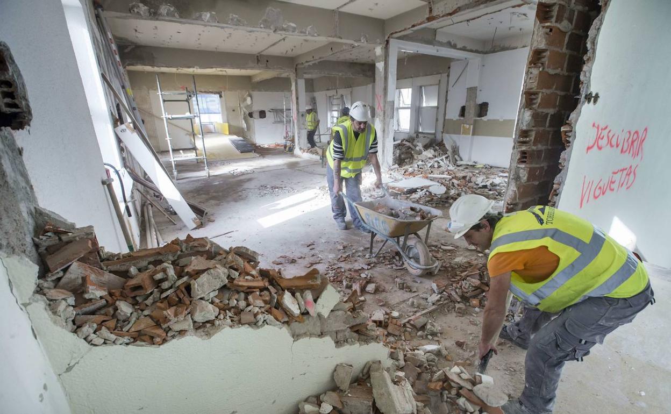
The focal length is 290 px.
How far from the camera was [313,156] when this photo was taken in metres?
11.7

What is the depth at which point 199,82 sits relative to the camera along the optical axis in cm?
1473

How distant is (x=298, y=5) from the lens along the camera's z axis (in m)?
5.93

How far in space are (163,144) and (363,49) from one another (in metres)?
10.4

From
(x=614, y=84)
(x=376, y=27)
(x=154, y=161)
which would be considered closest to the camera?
(x=614, y=84)

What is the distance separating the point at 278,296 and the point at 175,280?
50 cm

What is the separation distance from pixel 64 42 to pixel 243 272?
2.32m

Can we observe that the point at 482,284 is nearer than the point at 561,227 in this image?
No

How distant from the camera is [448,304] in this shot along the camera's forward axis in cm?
305

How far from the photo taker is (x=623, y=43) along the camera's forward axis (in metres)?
2.53

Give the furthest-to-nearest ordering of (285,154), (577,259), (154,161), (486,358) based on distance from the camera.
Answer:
1. (285,154)
2. (154,161)
3. (486,358)
4. (577,259)

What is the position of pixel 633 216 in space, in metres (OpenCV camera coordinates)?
(3.38, 0.11, 3.32)

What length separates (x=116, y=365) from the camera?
122cm

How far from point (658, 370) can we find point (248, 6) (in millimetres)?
7279

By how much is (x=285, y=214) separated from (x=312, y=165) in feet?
15.8

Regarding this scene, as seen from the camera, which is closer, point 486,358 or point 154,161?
point 486,358

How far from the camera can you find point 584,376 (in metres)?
2.23

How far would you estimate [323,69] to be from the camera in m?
11.5

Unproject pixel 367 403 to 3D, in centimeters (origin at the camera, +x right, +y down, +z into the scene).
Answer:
(18, 109, 162)

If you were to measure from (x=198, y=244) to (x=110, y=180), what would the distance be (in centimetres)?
170

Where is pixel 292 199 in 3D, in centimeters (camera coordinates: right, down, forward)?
(-97, -18, 664)

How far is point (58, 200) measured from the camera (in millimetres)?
1485

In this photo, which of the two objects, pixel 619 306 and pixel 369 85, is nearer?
pixel 619 306
